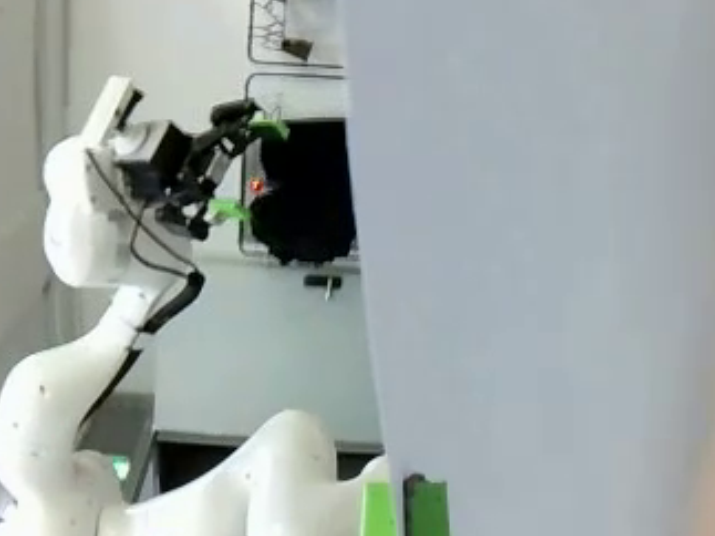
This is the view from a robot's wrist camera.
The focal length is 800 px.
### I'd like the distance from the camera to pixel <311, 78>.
4.72 meters

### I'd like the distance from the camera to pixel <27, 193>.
4.43 meters

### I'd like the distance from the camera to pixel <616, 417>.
0.17 meters

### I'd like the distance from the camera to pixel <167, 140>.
0.78 meters

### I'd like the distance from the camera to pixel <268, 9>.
4.57 meters

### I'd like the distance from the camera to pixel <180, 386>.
5.65 meters

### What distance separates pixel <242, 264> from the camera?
5.48 meters

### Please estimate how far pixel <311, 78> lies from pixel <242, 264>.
1.44 meters

